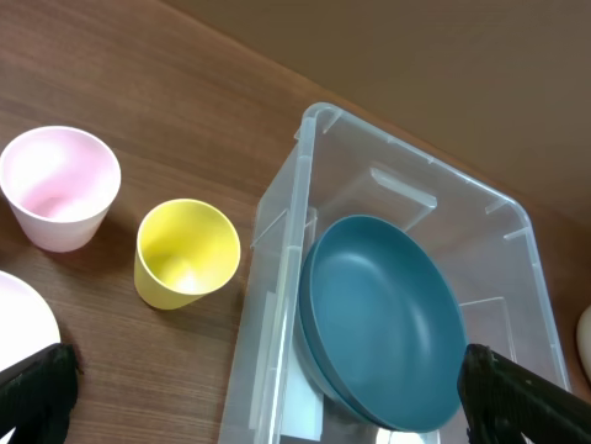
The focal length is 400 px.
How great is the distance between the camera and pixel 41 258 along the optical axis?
0.31 meters

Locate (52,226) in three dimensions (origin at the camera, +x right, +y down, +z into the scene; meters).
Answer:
(-0.162, 0.003, 0.255)

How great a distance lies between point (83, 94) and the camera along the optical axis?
395 mm

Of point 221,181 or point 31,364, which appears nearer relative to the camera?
point 31,364

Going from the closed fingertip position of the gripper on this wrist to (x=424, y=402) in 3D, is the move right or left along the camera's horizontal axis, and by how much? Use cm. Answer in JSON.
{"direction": "right", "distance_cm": 12.5}

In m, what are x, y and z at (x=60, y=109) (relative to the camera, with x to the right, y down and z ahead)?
(-0.230, -0.110, 0.376)

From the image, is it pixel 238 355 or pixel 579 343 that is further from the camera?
pixel 579 343

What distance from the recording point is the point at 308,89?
57.7 cm

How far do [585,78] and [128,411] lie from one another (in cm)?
65.6

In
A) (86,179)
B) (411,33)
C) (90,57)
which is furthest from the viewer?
(411,33)

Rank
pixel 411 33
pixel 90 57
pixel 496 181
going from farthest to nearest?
pixel 496 181 > pixel 411 33 > pixel 90 57

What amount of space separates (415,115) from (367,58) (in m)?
0.13

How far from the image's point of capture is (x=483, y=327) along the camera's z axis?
1.484ft

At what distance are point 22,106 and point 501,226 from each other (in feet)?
1.67

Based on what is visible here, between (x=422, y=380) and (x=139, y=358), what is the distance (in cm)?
26.7

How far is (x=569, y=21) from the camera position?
19.19 inches

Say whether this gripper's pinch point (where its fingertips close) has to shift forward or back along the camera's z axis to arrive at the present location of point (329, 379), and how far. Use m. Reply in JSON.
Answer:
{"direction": "forward", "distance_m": 0.226}

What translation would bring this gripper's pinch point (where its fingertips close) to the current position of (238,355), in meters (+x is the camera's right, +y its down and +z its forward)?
(-0.043, 0.082, 0.250)

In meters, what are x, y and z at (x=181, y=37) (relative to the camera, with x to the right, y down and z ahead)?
(-0.145, -0.234, 0.499)

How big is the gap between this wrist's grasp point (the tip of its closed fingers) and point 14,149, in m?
0.26

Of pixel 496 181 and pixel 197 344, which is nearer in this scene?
pixel 197 344

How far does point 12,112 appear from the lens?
0.35m

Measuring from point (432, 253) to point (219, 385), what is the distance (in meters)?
0.31

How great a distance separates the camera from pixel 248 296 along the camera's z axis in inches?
14.75

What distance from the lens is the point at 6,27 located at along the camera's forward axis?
1.265 feet

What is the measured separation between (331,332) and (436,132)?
40.3cm

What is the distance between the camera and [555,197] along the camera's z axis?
74.3 centimetres
